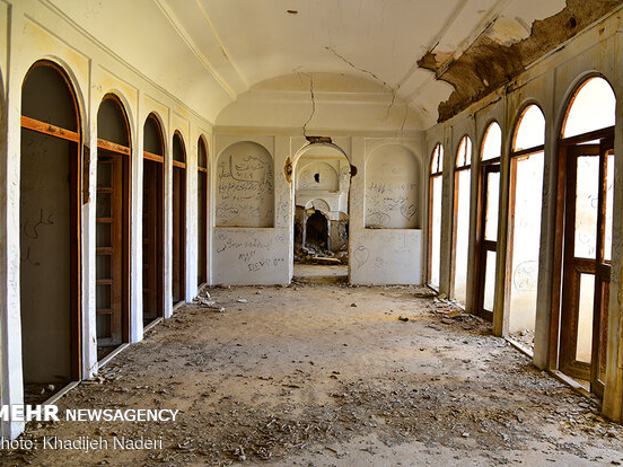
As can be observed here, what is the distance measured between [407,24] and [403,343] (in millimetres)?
4462

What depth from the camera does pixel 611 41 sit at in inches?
166

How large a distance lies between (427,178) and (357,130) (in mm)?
1924

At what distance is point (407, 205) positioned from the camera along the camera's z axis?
11.3 metres

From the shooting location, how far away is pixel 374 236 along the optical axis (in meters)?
11.1

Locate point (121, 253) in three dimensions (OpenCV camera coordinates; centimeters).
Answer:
(-236, 24, 606)

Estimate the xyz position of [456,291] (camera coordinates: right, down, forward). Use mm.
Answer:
(2799, 1121, 9343)

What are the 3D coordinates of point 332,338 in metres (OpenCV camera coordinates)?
(0.29, 1.46, 6.72)

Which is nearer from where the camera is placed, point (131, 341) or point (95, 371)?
point (95, 371)

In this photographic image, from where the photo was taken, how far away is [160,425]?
403cm

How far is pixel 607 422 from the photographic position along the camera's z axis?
4.06 meters

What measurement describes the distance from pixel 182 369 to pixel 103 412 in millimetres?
1216

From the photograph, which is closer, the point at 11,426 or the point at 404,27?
the point at 11,426

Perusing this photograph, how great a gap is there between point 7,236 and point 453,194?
7540 mm

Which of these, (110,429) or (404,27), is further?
(404,27)

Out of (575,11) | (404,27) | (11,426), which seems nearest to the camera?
(11,426)

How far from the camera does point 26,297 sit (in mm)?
4893

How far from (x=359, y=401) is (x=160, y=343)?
10.0ft

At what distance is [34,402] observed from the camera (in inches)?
178

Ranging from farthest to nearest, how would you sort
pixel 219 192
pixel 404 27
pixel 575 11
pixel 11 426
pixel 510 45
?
1. pixel 219 192
2. pixel 404 27
3. pixel 510 45
4. pixel 575 11
5. pixel 11 426

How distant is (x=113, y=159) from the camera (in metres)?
6.04

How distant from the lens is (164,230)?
752 cm

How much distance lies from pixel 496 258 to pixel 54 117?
576 cm
